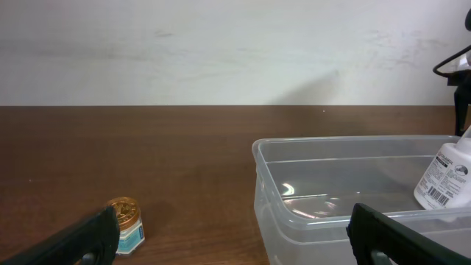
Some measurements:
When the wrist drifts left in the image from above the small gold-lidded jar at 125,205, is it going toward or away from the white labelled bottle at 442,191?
away from

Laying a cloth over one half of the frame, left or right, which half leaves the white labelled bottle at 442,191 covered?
right

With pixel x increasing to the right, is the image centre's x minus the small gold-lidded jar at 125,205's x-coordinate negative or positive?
positive

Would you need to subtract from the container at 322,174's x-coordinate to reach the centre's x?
yes

